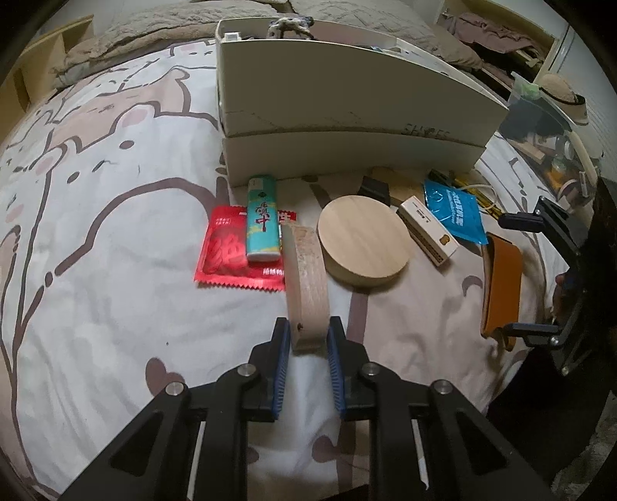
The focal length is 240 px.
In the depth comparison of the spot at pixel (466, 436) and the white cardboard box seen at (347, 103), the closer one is the spot at pixel (466, 436).
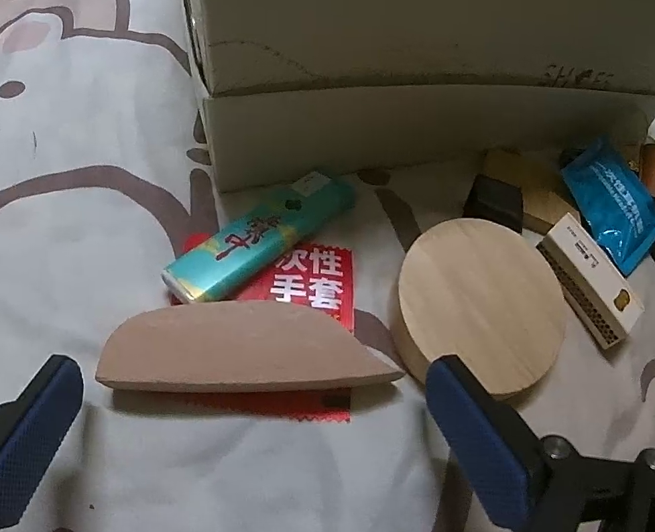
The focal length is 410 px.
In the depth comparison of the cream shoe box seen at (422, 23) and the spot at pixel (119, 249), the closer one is the cream shoe box seen at (422, 23).
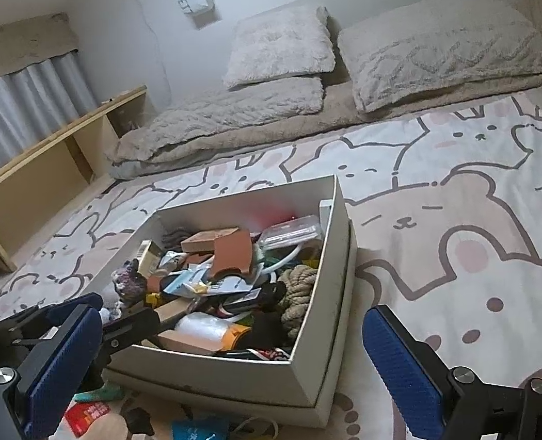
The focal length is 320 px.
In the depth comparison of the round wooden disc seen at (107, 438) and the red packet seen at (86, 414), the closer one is the round wooden disc.
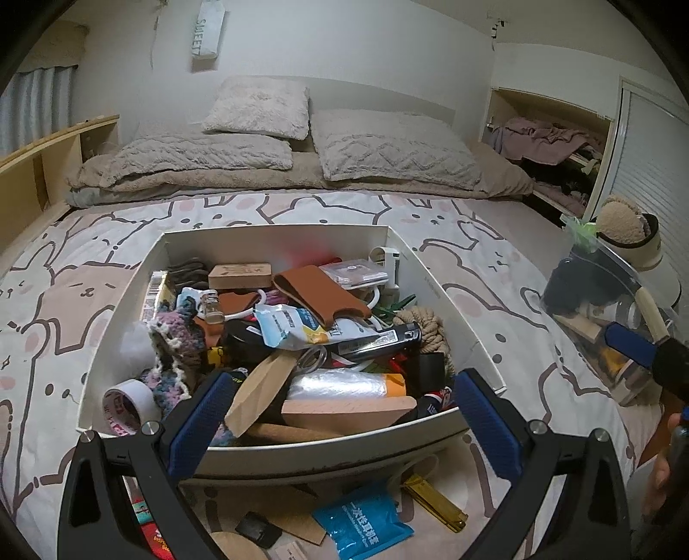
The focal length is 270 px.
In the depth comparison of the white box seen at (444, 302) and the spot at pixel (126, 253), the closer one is the white box seen at (444, 302).
